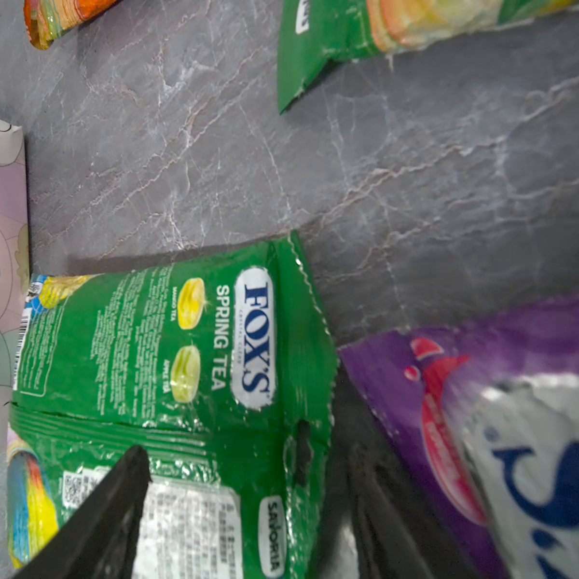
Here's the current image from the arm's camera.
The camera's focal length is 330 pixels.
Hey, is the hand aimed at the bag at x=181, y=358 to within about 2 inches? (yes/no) Yes.
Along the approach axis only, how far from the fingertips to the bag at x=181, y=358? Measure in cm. 3.0 centimeters.
